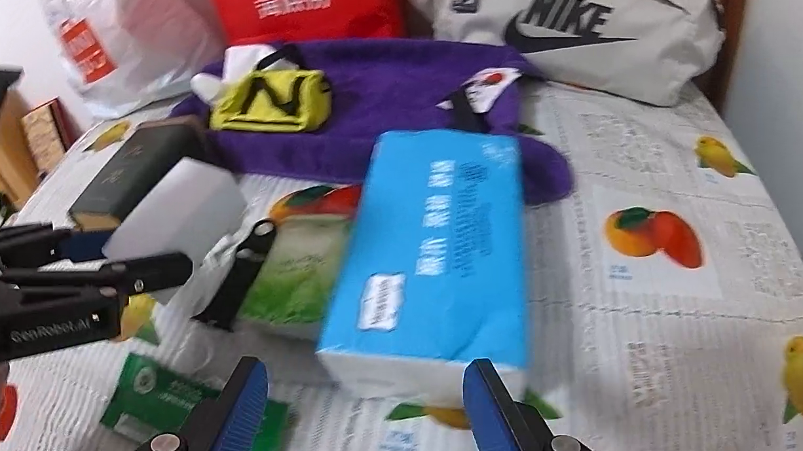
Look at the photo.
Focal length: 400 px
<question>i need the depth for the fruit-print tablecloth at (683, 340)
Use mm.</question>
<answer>182 millimeters</answer>
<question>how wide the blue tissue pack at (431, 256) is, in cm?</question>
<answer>8.5 centimeters</answer>
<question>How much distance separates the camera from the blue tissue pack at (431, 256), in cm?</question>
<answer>17.8 centimeters</answer>
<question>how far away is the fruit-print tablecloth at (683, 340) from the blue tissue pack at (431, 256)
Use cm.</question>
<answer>16.7 centimeters</answer>
